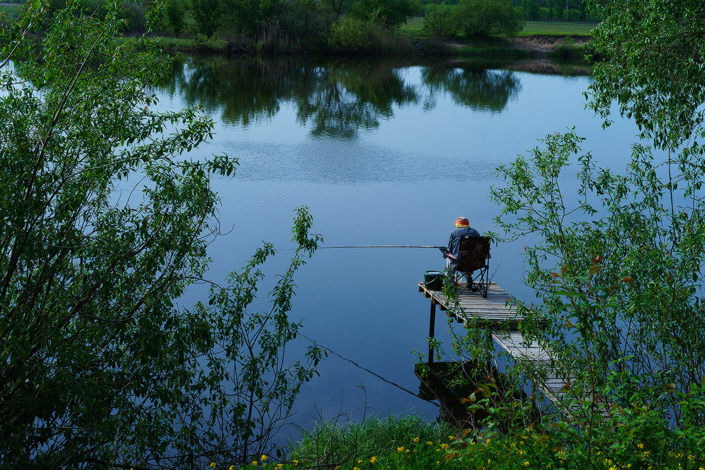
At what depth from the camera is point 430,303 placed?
12008mm

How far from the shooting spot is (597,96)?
841 cm

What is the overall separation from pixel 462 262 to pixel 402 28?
58390mm

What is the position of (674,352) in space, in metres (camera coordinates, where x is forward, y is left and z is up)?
(6.10, -2.90, -1.06)

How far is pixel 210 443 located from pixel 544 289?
11.9 feet

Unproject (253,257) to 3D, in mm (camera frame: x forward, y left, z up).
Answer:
(7043, 1032, -230)

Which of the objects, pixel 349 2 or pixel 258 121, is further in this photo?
pixel 349 2

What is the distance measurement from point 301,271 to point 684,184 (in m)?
12.0

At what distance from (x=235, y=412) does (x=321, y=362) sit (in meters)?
3.42

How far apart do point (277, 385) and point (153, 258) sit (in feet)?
6.50

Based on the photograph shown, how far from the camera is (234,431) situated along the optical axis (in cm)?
675

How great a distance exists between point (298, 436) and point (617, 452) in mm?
5138

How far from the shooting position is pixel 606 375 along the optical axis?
6.09 metres

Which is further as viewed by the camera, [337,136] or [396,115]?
[396,115]

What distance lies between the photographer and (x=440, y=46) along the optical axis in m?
59.1

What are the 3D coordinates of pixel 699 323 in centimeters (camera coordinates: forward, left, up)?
(618, -317, -81)

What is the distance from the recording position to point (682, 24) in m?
7.55

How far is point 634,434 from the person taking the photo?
3580 millimetres

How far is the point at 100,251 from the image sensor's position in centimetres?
531

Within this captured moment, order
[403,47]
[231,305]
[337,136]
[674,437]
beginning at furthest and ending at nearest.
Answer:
[403,47] → [337,136] → [231,305] → [674,437]

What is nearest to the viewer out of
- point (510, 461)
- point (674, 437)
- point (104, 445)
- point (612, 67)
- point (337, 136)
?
point (674, 437)

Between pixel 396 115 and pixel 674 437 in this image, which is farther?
pixel 396 115

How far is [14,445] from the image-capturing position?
4.89 m
